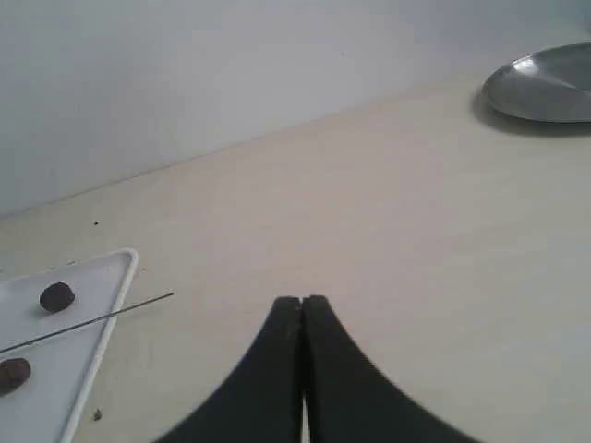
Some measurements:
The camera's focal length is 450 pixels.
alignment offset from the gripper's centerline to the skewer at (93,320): 18.0 centimeters left, then 17.0 centimeters down
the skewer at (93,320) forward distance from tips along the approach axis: 25.3 centimeters
